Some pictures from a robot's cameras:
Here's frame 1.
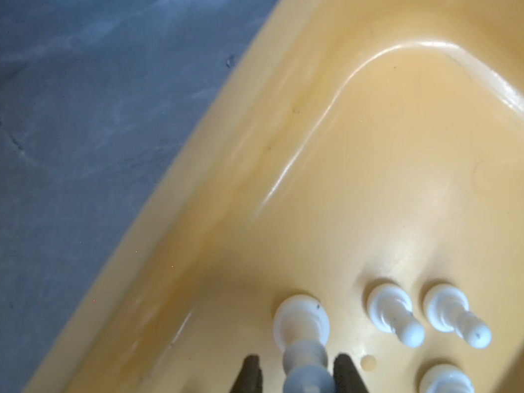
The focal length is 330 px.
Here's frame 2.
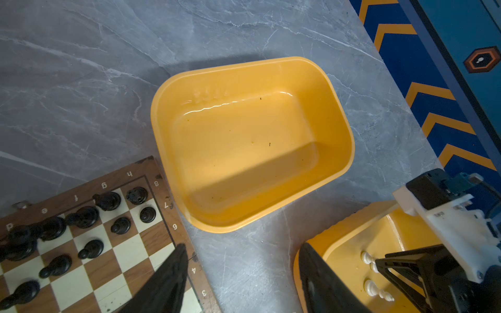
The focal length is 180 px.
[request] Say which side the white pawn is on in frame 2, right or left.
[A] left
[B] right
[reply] B
